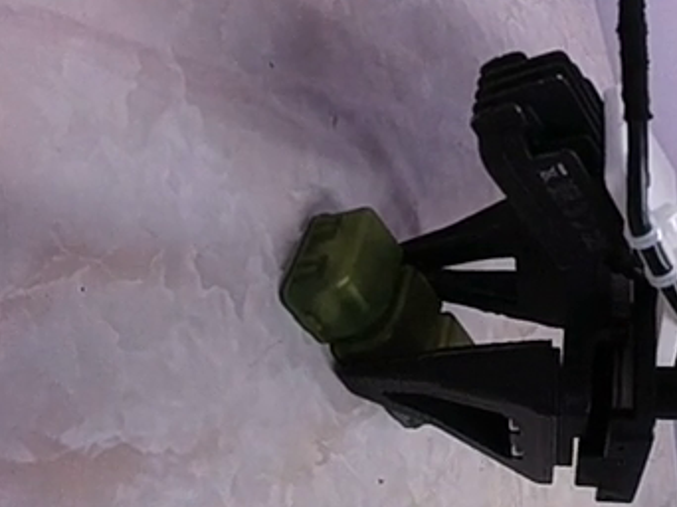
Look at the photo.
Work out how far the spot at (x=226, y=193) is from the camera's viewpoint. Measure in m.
0.215
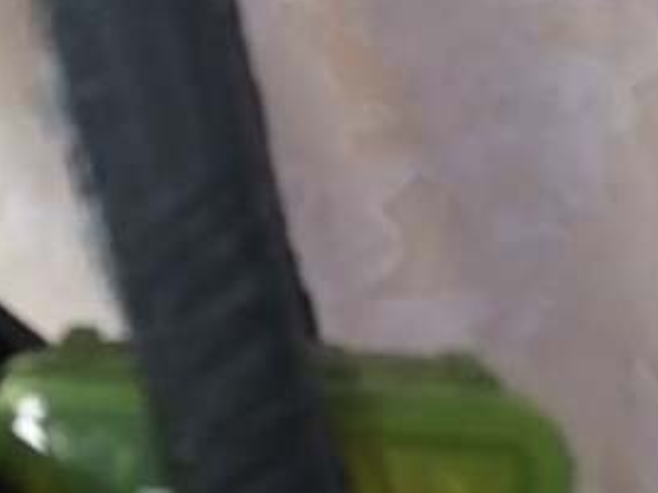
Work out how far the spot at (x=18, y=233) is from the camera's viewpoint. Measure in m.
0.210
